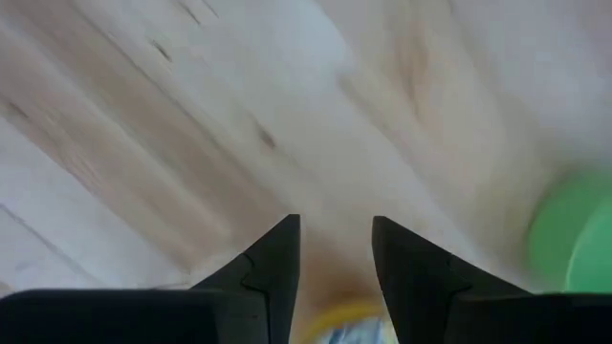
To be level with the bright green mini bowl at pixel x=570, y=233, the gripper must still advance 5.9 cm.
Compared with the fingertips, the bright green mini bowl sits off to the side by 13.9 cm right.
The vertical component of the bright green mini bowl's offset from the gripper axis, in the wrist image, is 3.8 cm down.
